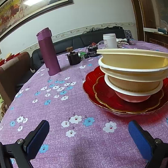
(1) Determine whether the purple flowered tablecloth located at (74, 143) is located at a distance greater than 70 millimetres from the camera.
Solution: yes
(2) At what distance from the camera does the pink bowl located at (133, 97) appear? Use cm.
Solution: 14.7 centimetres
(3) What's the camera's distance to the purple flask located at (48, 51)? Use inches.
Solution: 14.9 inches
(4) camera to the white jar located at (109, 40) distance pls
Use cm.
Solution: 53.4 centimetres
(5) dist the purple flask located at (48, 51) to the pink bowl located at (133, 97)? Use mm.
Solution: 376 millimetres
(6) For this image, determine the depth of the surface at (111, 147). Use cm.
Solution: 11.7 centimetres
